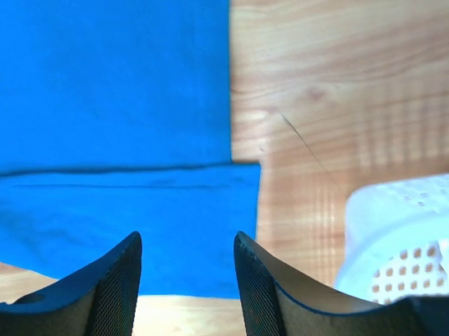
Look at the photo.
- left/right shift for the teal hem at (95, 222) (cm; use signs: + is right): -7.5
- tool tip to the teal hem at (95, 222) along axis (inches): 2.7
